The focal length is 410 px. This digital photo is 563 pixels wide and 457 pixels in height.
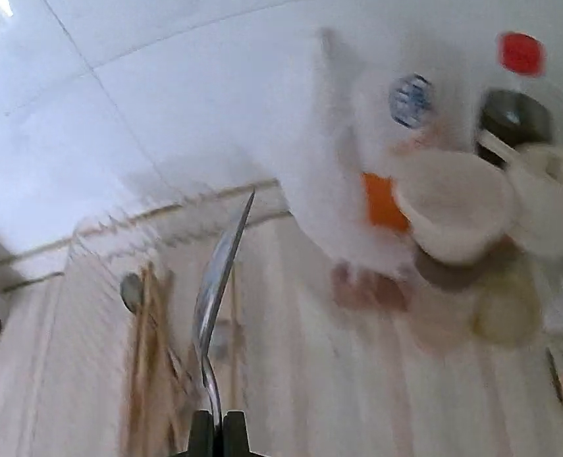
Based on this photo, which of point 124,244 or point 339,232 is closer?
point 339,232

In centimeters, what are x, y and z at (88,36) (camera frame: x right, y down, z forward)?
(-14.4, -16.5, 28.0)

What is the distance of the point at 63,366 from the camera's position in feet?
1.286

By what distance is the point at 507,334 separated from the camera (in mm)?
318

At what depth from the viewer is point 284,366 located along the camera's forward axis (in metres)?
0.346

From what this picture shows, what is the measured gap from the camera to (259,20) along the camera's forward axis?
29.4 cm

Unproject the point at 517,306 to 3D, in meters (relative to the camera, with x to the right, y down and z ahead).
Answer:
(0.221, 0.058, 0.329)

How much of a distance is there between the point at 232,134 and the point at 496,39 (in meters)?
0.265

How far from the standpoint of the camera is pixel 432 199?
0.226 metres

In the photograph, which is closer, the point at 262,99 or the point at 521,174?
the point at 521,174

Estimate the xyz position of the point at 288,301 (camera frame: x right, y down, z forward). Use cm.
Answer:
(0.7, 6.9, 38.8)

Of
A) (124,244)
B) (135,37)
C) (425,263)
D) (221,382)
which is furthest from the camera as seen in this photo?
(124,244)

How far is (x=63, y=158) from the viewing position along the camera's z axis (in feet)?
1.217

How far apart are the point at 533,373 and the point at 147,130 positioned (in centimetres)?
41.2

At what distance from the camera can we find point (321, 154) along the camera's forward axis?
30.7 centimetres

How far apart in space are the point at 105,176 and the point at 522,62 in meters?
0.389

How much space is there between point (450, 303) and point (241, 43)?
0.821 ft

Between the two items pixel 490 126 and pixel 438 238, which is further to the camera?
pixel 490 126

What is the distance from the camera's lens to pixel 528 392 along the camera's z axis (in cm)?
28.6

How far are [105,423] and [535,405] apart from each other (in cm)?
40.4

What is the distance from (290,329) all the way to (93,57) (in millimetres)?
298

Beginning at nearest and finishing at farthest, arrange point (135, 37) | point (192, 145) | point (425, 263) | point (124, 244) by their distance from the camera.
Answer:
point (425, 263)
point (135, 37)
point (192, 145)
point (124, 244)

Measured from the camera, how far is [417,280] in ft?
0.915
